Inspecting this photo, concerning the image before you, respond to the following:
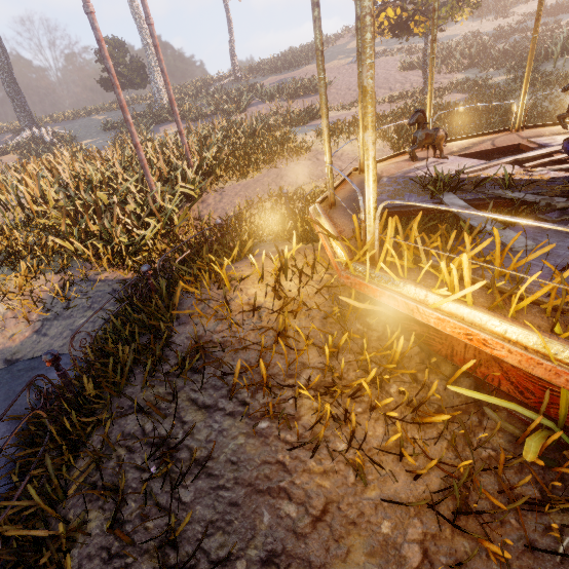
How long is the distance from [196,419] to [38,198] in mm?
8939

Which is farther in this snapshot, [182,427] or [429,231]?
[429,231]

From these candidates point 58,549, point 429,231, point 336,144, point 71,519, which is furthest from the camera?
point 336,144

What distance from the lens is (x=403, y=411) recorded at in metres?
2.93

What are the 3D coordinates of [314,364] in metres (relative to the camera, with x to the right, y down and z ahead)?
(0.30, 0.81, 3.33)

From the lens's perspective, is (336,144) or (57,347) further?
(336,144)

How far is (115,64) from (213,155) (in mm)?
29735

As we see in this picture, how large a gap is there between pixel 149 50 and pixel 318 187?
32216 millimetres

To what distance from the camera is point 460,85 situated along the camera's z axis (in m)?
17.4

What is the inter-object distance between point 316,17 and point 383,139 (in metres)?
8.09

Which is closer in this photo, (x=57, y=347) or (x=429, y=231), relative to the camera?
(x=429, y=231)

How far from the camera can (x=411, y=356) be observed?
3116 millimetres

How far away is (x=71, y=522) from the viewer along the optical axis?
97.2 inches

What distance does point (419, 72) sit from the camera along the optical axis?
21.7 meters

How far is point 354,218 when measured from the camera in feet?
10.4

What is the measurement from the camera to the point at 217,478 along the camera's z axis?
2627 millimetres

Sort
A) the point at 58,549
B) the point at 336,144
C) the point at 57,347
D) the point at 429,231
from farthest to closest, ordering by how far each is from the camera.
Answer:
the point at 336,144
the point at 57,347
the point at 429,231
the point at 58,549

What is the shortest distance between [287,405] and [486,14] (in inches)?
1527

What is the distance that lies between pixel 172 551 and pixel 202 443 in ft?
2.59

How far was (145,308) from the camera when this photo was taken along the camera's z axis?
14.7ft

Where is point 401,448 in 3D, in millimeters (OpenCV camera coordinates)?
(881, 1245, 2520)

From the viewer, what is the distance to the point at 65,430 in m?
3.19

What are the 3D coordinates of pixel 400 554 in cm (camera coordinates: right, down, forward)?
(73, 172, 211)
